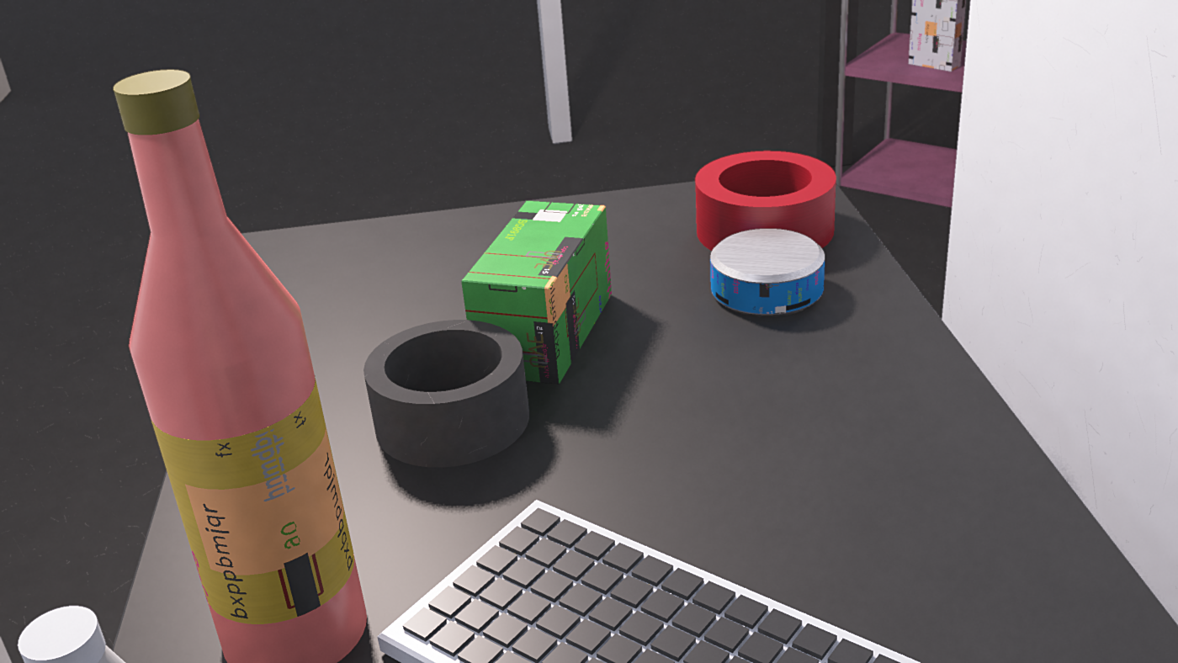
nearest to cam (the bottle at (235,404)|the can at (767,273)) ... bottle
dist point (533,329) to the can at (767,273) (centimeters) ... 18.3
range the bottle at (235,404) to the box at (544,283) (centimeters) ... 30.5
sensor-to-box at (544,283) distance (centimeters) ... 79.5
